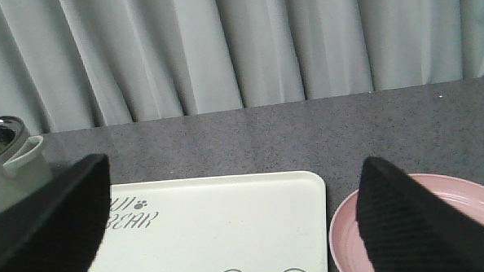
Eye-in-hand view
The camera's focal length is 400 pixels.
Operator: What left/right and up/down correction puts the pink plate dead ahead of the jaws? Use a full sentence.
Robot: To line the gripper up with the pink plate, it should move 263 mm right and 207 mm down.
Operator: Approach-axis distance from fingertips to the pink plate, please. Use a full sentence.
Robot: The approach-axis offset between the TCP and the pink plate is 267 mm.
